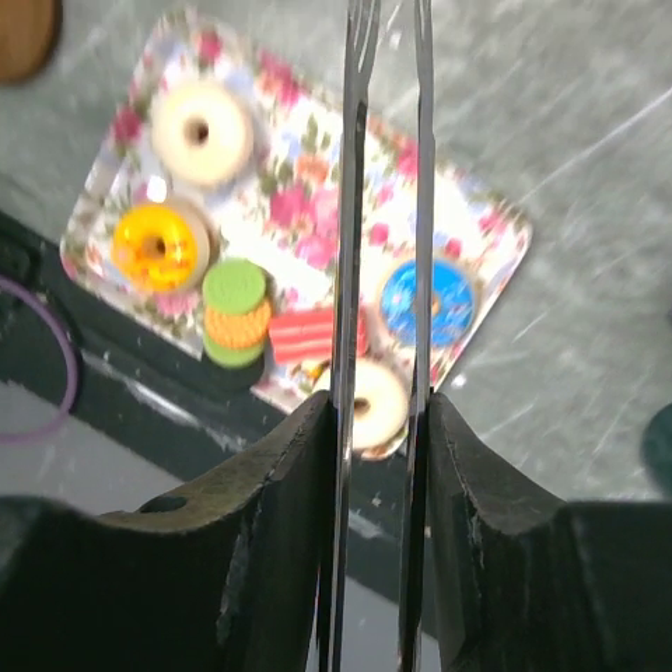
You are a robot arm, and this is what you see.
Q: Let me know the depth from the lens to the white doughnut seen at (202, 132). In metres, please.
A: 0.379 m
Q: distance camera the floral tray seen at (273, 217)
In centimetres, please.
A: 40.2 cm
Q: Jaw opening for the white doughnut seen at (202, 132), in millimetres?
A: 70 mm
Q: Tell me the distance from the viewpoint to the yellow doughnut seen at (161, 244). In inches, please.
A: 15.9 in
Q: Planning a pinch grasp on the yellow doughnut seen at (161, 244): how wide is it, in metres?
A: 0.066 m
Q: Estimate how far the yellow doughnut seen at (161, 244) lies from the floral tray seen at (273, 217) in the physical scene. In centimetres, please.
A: 8.6 cm
